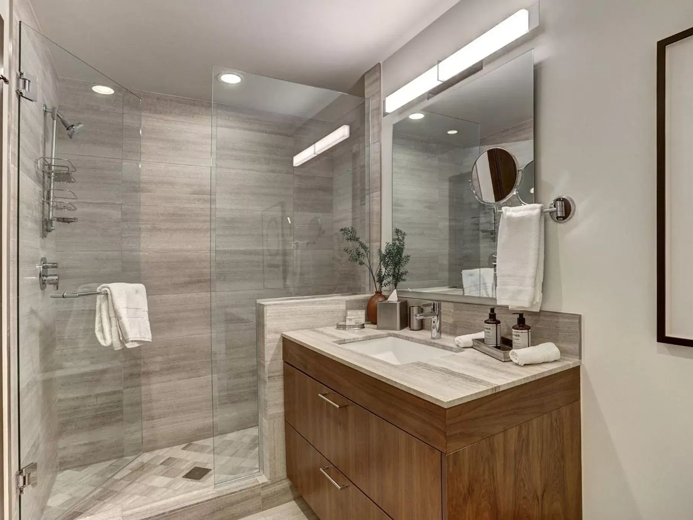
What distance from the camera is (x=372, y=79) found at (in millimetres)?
2527

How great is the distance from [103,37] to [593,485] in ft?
9.95

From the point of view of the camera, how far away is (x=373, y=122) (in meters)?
2.50

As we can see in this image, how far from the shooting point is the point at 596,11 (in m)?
1.31

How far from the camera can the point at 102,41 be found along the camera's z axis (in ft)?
7.25

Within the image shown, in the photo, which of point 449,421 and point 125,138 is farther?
point 125,138

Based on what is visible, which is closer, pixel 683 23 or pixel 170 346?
pixel 683 23

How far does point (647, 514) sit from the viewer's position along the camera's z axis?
1.18 metres

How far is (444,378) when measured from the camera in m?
1.21

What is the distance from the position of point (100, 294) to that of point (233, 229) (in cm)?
77

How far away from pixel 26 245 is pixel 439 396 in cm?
174

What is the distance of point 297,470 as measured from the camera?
1.93 metres

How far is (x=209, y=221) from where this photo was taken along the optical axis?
283 cm

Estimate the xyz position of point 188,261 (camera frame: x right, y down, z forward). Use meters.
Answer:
(-1.13, 0.01, 2.88)

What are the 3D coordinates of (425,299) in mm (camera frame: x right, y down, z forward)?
(427, 211, 2117)

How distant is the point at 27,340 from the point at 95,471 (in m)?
0.88

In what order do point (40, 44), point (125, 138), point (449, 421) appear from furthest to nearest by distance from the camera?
1. point (125, 138)
2. point (40, 44)
3. point (449, 421)

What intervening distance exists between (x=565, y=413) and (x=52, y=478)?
2284 mm

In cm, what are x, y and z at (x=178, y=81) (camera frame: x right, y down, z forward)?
(-111, -118, 267)

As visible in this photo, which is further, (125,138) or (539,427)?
(125,138)

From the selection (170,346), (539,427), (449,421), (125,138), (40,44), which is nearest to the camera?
(449,421)

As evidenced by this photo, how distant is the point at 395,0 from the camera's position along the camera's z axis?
73.5 inches

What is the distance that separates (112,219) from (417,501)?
2.04 m
